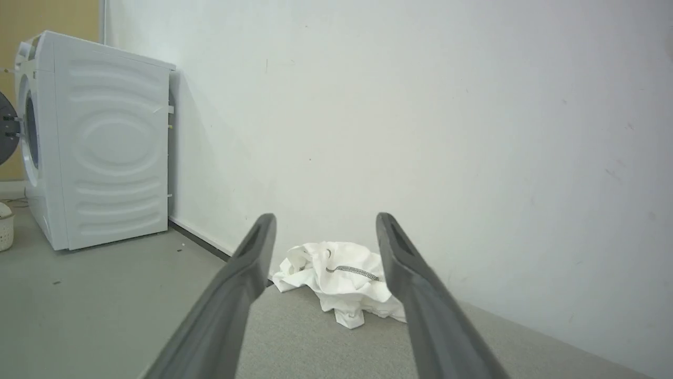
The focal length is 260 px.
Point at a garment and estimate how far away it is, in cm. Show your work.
Pixel: (342, 277)
Edges: (333, 309), (367, 247)
Size in pixels = sqrt((367 - 333)^2 + (309 - 247)^2) = 71 px
Real size: about 12.5 cm
Distance = focal length * real size / size in pixels = 260 * 12.5 / 71 = 45.8 cm
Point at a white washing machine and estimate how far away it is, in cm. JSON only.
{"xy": [100, 141], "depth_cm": 106.9}
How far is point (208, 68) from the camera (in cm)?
115.3
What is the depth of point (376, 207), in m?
0.775
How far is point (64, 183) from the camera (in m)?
1.007
